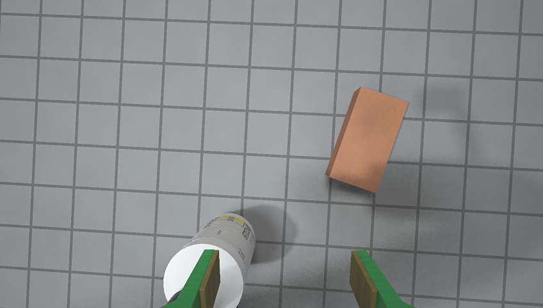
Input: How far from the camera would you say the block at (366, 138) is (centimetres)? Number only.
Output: 30.8
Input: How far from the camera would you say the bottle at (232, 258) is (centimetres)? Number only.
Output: 22.7
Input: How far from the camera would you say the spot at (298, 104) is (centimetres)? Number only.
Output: 34.1
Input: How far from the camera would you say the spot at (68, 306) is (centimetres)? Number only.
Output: 35.2
